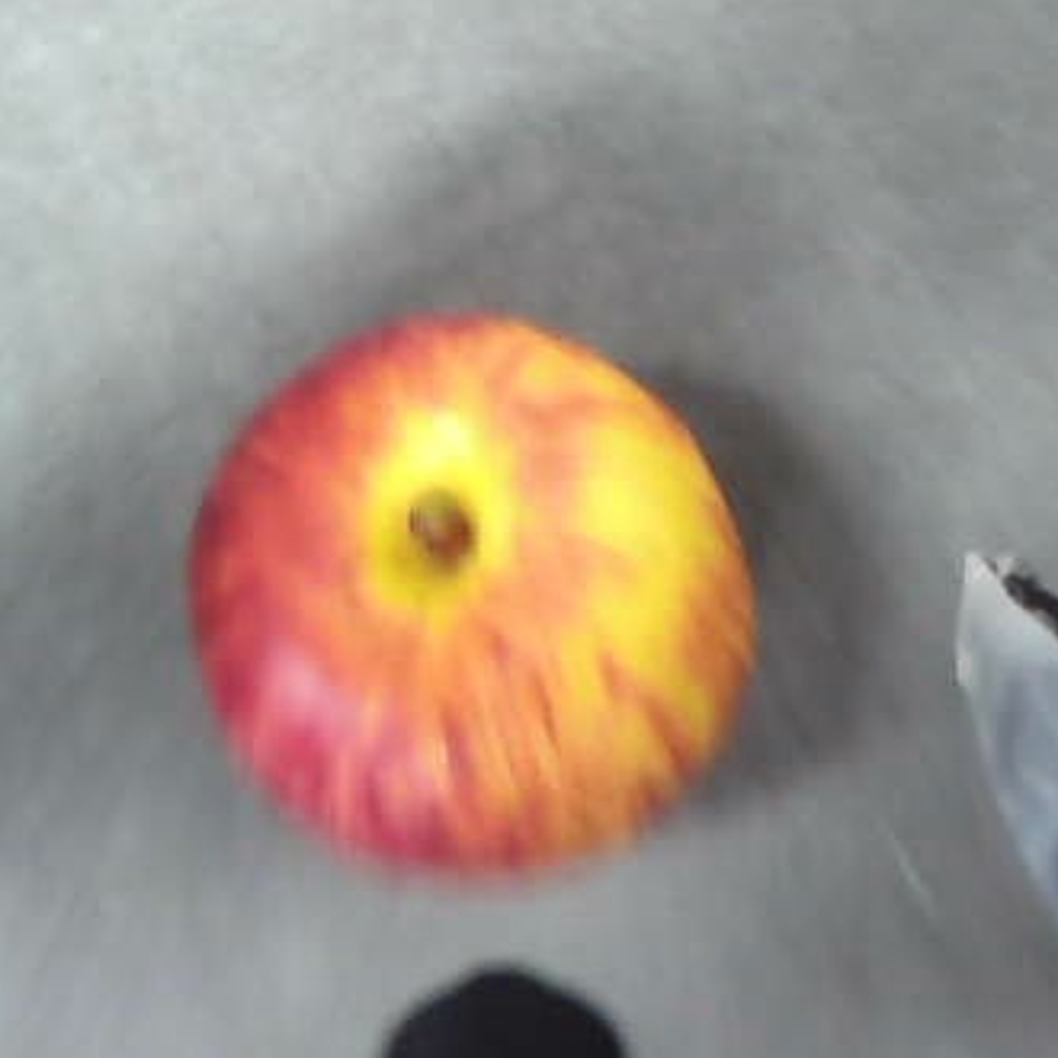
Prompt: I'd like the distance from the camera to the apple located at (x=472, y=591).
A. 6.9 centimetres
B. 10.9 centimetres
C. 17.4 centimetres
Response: C

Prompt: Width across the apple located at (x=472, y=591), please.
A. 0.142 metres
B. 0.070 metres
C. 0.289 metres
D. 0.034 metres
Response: B

